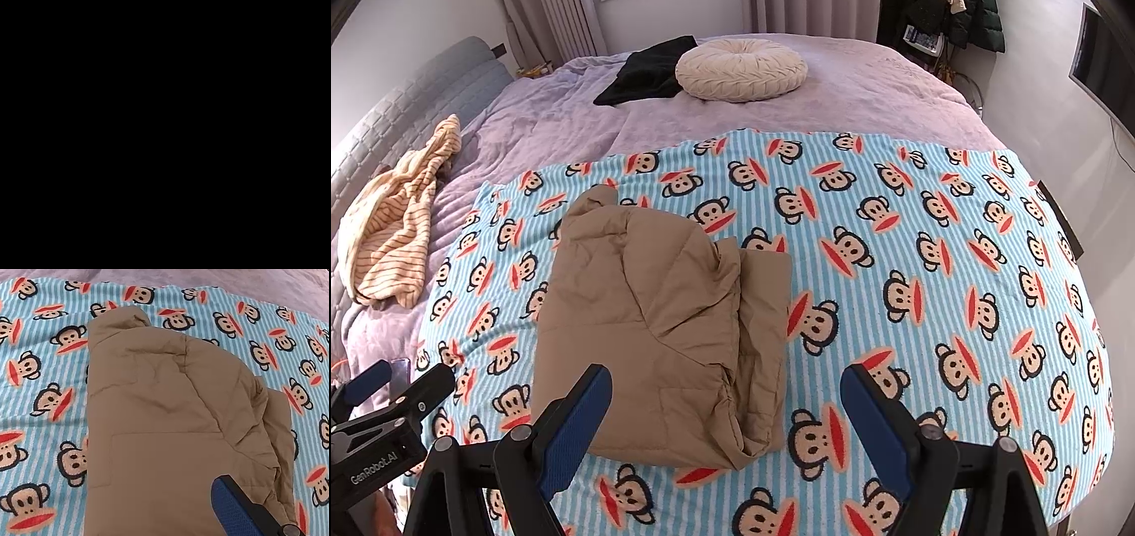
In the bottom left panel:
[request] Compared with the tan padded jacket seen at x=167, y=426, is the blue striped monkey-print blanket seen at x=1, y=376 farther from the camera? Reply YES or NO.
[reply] YES.
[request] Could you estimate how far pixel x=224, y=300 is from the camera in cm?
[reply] I'd estimate 62.4 centimeters.
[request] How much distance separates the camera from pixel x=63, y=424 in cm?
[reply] Roughly 38.4 centimeters.
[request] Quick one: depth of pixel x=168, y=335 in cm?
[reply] Around 36.5 centimeters.
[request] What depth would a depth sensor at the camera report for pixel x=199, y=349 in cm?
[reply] It's about 36.1 centimeters away.
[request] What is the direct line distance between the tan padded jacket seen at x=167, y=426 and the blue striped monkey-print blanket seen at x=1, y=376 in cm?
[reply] Close to 33.5 centimeters.
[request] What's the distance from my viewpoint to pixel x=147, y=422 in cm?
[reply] Depth: 29.6 centimeters.
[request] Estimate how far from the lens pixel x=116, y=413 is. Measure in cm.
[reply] It's about 30.1 centimeters away.
